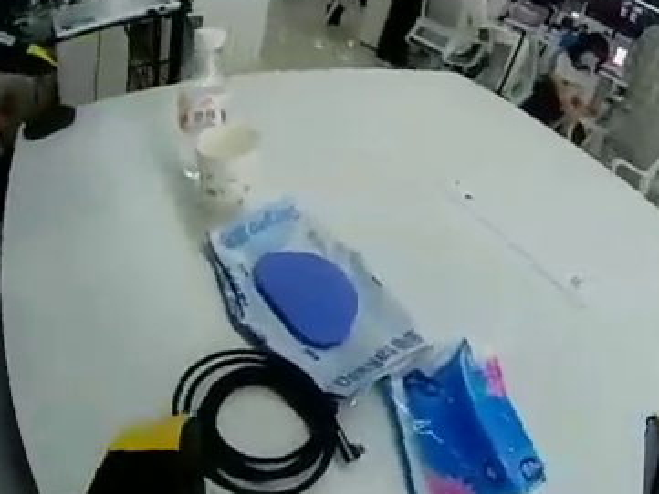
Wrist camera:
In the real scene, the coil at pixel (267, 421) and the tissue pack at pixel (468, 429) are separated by 5.7 in, point to point.
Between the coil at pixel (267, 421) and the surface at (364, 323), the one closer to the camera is the coil at pixel (267, 421).
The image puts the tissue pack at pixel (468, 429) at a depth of 9.4 in.
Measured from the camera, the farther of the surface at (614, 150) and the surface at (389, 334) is the surface at (614, 150).
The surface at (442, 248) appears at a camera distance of 17.0 in.
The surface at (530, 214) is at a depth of 20.8 in.
